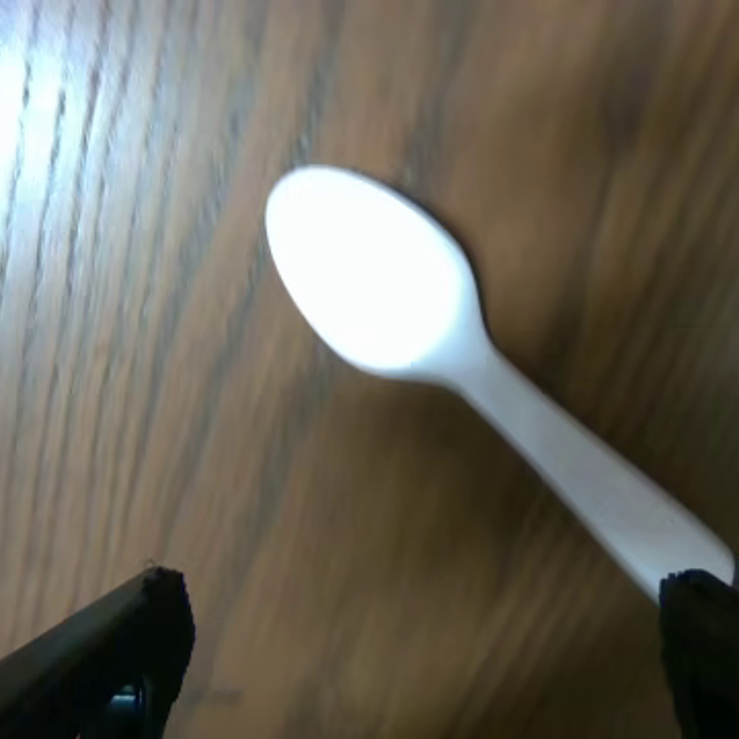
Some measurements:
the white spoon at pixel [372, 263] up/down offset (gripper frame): Up 2.9 centimetres.
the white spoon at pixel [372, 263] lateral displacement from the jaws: Left 0.9 centimetres.
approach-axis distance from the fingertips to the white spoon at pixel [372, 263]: 7.0 centimetres.
